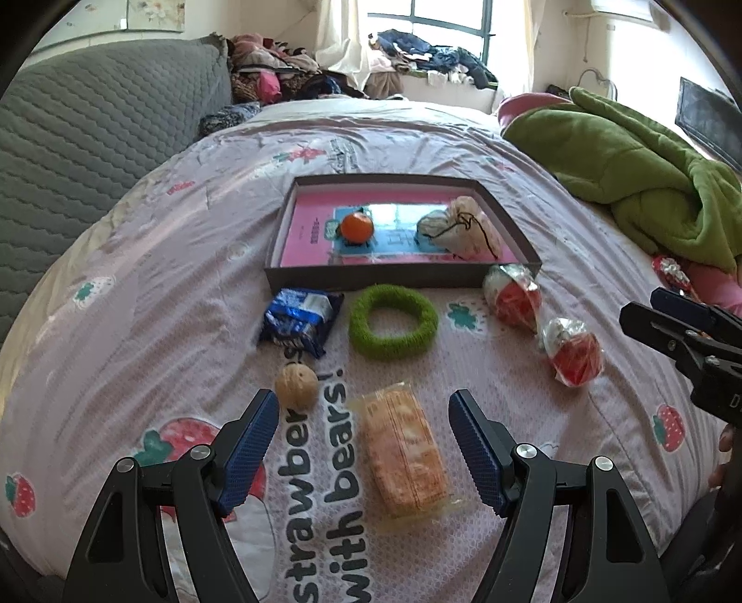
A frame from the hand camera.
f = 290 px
**Between the orange ball and the blue snack packet, which is tinier in actual size?**
the orange ball

**Given the location of the orange ball located at [356, 227], what camera-frame translation (left/right, up/down, forward/back) would bring the blue snack packet located at [300, 317] to it? Answer in inches. No need to be exact.**
2 inches to the right, 4 inches up, 3 inches forward

